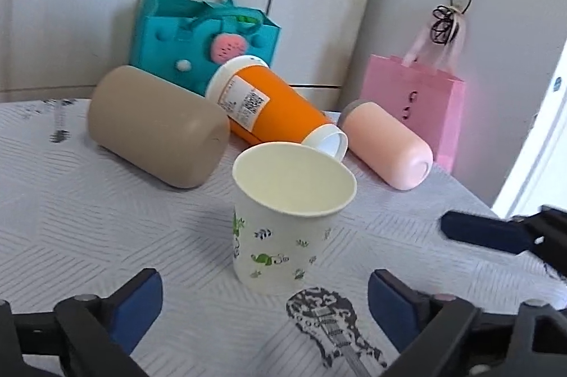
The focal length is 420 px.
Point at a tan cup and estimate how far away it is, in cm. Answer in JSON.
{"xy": [157, 126], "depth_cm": 30.8}
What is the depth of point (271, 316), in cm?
24.8
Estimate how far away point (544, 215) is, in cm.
20.6
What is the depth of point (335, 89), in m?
1.333
